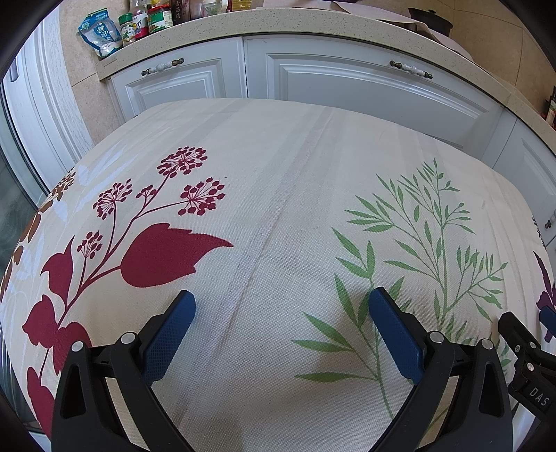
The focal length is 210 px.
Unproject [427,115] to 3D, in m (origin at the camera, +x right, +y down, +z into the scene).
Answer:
(0.398, -0.317, 0.412)

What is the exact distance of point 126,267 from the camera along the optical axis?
12.0 cm

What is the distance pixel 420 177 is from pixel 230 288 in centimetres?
19.9

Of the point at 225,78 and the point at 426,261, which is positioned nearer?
the point at 426,261

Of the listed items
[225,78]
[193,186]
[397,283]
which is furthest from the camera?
[225,78]

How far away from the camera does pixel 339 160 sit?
0.185m

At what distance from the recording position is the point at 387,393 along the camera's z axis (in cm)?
7.6

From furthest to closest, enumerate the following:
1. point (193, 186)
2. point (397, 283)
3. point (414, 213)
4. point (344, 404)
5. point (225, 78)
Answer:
point (225, 78) → point (193, 186) → point (414, 213) → point (397, 283) → point (344, 404)

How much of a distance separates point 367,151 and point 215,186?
15.2 cm

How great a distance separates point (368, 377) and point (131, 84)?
697 millimetres

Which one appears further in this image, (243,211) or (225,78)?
(225,78)

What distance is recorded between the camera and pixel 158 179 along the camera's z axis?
176 millimetres

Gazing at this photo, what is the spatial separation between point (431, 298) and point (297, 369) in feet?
0.301

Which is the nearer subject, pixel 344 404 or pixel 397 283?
pixel 344 404

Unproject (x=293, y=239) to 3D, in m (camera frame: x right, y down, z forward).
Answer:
(0.007, 0.004, 0.133)

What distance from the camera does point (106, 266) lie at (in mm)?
120

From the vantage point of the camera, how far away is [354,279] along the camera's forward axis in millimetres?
116

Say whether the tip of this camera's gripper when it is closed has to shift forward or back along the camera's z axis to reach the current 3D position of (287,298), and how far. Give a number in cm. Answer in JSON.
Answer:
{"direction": "back", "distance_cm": 2.0}

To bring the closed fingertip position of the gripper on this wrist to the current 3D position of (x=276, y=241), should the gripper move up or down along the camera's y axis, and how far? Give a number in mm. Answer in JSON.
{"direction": "up", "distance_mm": 29}

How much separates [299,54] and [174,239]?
462mm

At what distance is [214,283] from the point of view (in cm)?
11.6

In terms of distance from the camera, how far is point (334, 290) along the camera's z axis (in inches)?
4.42

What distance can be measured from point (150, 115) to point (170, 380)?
1.354 feet

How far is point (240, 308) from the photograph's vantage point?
107 millimetres

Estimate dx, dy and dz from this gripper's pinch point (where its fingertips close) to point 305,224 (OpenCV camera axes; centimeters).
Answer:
(1.6, -4.0, 0.9)

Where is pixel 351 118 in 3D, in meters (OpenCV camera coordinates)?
(0.096, -0.155, 0.248)

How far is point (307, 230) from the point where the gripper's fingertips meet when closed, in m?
0.041
